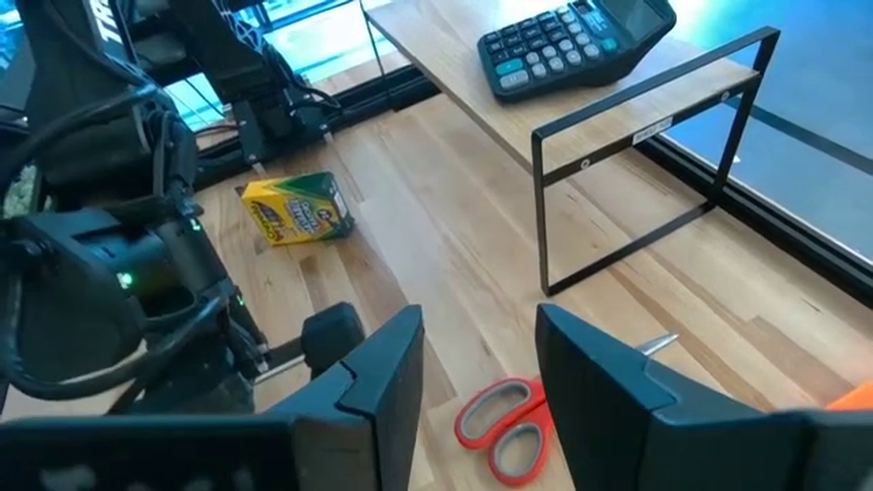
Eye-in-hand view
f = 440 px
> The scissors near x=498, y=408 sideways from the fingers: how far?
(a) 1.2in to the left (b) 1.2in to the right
(b) 1.2in to the right
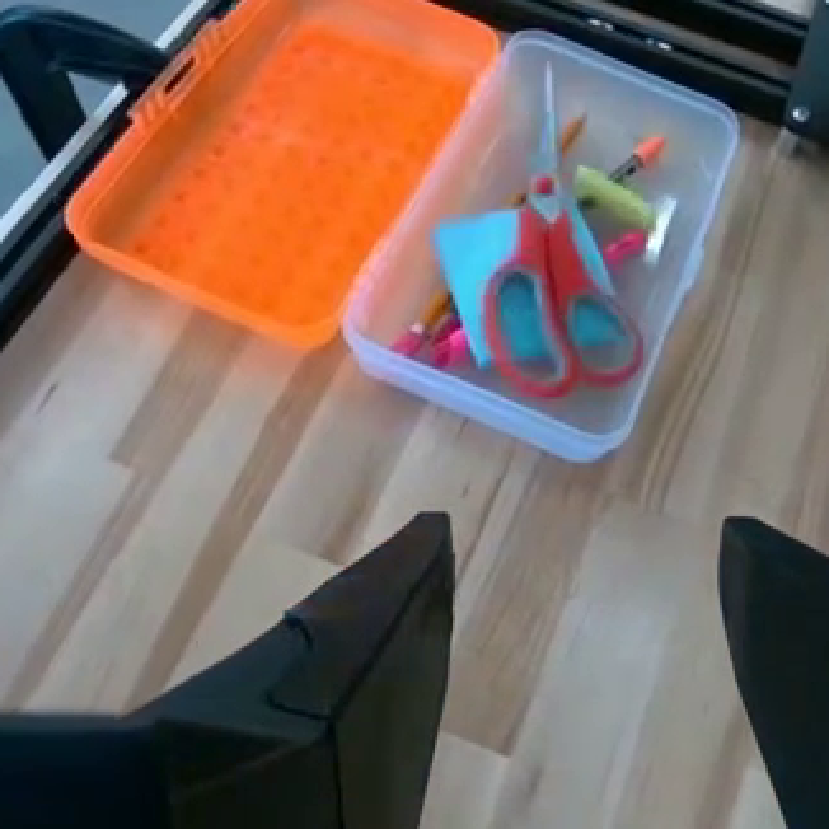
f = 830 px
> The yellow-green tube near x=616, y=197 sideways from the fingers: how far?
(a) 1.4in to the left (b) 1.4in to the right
(b) 1.4in to the right
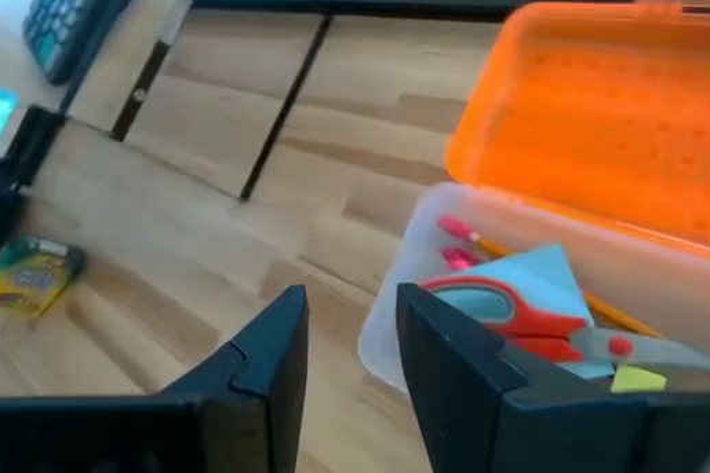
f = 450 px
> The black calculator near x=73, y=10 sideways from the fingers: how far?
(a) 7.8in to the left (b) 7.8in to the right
(a) 7.8in to the left
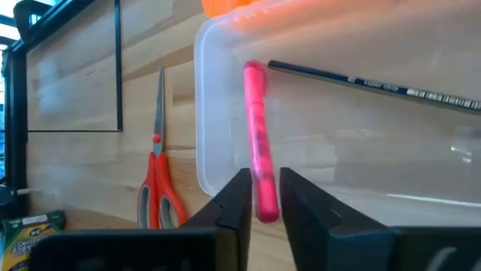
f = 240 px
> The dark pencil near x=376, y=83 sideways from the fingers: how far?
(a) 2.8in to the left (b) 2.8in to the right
(b) 2.8in to the right
